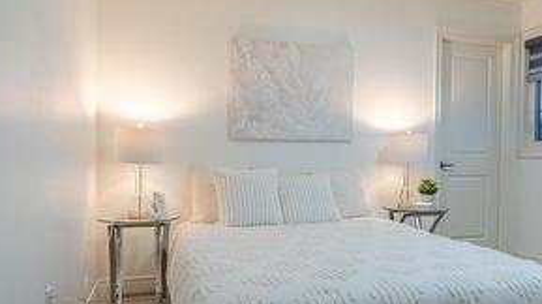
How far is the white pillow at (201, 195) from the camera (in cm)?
315.4
